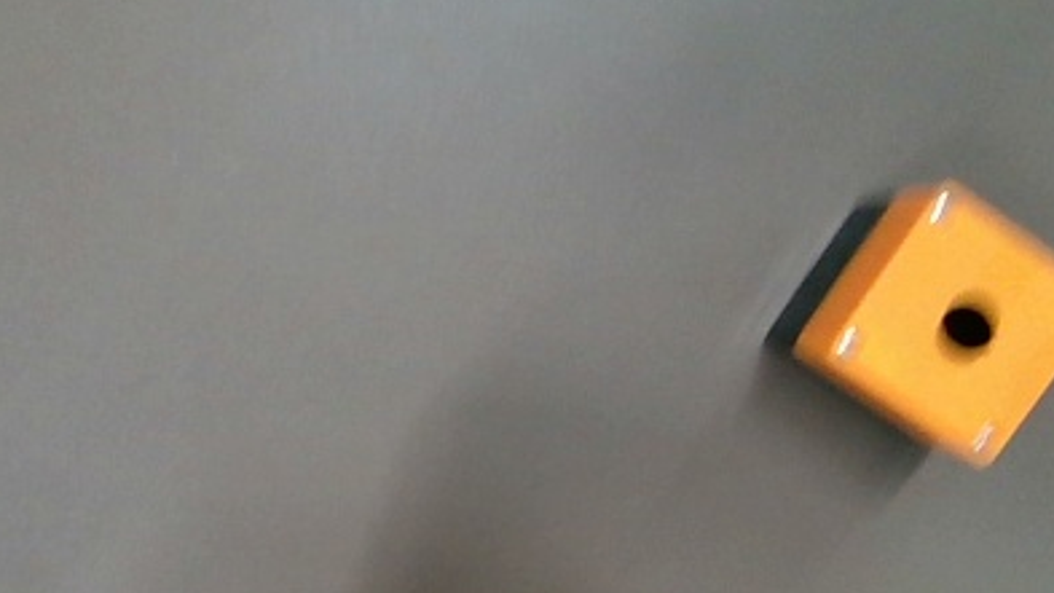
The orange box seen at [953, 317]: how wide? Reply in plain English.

The width of the orange box seen at [953, 317] is 8.4cm.

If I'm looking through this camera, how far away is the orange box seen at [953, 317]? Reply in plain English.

Measured from the camera, the orange box seen at [953, 317] is 38.2cm away.

